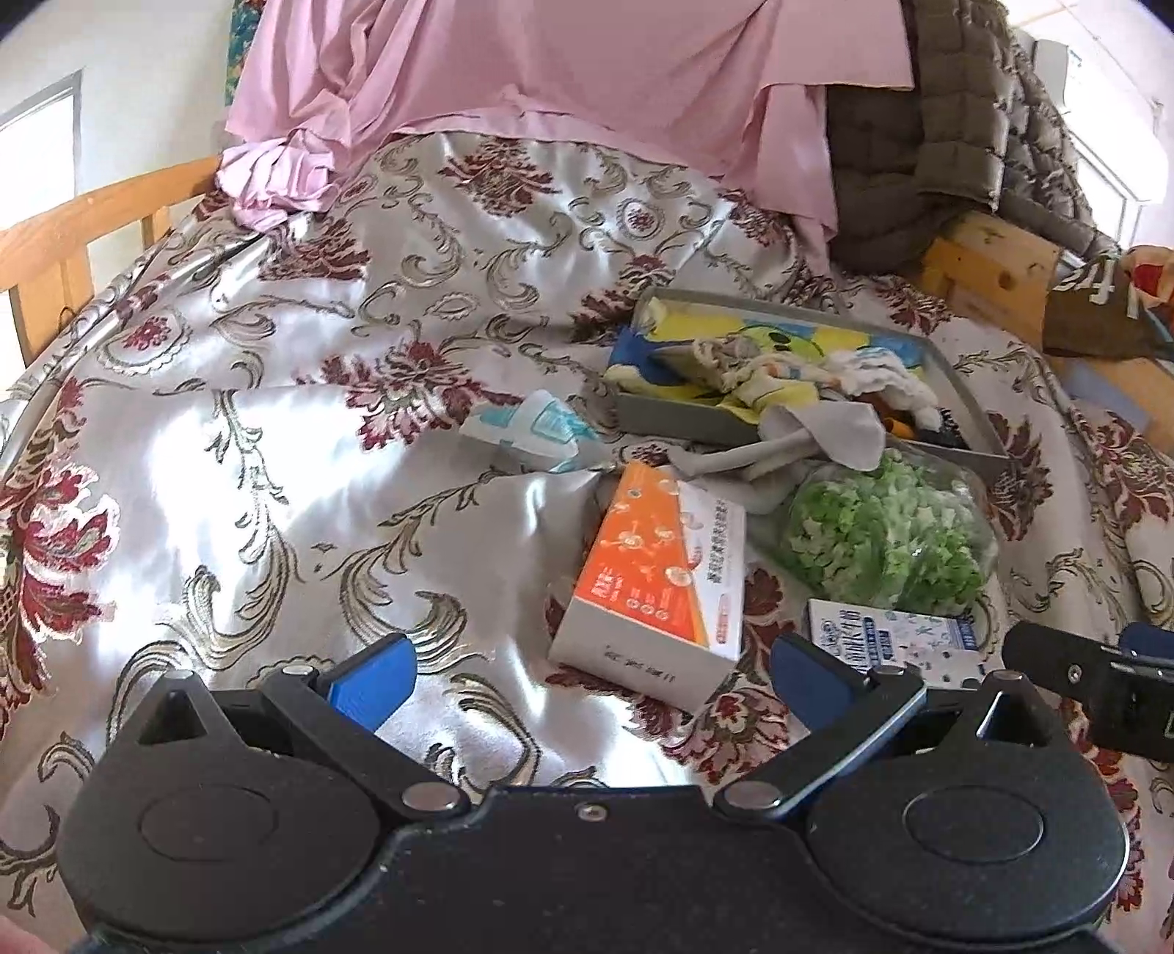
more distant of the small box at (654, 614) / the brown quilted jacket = The brown quilted jacket.
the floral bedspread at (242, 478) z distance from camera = 9.5 inches.
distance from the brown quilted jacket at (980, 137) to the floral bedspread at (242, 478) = 36.4 inches.
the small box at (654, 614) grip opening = 3.0 inches.
